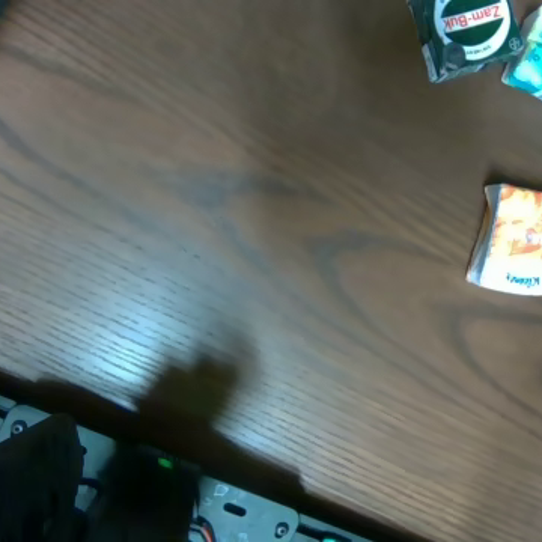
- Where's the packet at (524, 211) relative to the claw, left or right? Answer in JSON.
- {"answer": "right"}
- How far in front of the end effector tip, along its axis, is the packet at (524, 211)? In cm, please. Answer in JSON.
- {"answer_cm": 24.8}
